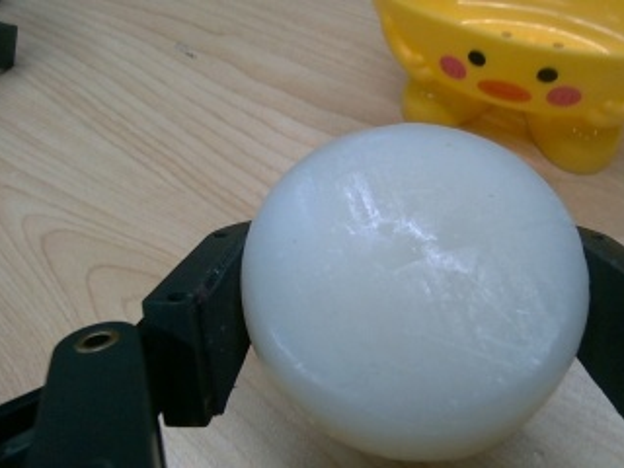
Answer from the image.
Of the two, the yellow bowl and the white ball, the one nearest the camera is the white ball.
